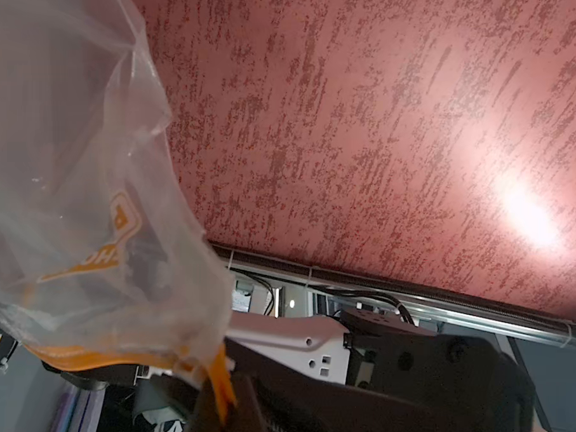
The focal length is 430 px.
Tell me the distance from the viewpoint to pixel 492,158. approx. 658 mm
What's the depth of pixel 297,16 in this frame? approx. 516 mm
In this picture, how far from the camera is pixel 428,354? approx. 161 mm
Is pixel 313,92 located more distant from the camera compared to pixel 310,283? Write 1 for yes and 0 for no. 0
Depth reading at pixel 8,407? approx. 476 mm
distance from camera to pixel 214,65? approx. 559 mm
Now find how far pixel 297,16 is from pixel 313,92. approx. 103 mm
